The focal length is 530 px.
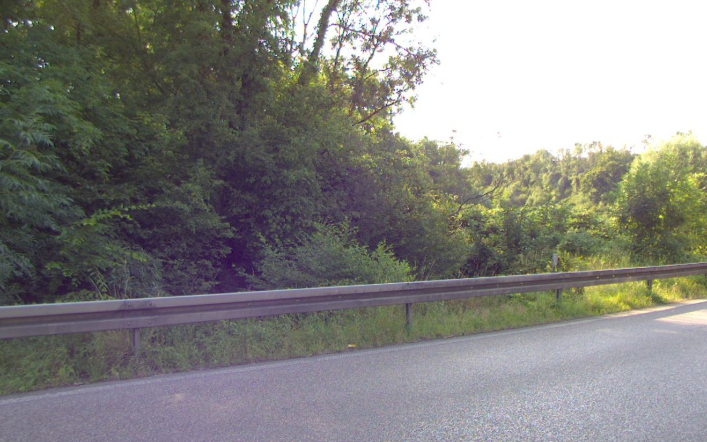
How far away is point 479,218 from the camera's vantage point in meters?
27.8

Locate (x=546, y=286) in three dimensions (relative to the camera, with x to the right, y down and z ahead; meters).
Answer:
(3.71, 1.21, 10.34)

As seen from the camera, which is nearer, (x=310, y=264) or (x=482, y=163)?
(x=310, y=264)

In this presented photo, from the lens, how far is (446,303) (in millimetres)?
9198

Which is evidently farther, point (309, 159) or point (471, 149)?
point (471, 149)

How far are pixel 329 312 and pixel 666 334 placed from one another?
5.00 m

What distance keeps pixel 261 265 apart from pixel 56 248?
202 inches

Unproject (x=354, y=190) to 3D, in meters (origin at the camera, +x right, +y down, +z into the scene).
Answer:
(0.02, -0.93, 17.10)

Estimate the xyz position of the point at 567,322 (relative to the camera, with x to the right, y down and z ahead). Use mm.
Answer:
(3549, 1614, 8932)

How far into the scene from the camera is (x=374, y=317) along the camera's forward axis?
7846 mm

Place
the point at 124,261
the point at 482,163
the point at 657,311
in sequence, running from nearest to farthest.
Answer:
the point at 124,261 → the point at 657,311 → the point at 482,163

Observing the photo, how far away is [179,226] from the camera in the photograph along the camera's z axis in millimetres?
11551

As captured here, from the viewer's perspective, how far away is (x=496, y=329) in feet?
26.8

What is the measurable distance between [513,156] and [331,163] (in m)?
10.4

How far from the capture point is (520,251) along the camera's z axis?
20.3m

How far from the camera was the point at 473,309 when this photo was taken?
9237 mm

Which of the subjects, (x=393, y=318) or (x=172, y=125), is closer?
(x=393, y=318)

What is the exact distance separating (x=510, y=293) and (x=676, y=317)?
2821 mm

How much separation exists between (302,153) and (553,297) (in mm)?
8077

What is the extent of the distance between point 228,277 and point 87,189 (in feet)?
18.8

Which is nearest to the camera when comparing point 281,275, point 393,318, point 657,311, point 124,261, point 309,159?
point 393,318

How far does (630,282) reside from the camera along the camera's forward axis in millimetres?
12950

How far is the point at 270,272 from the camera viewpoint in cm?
1136
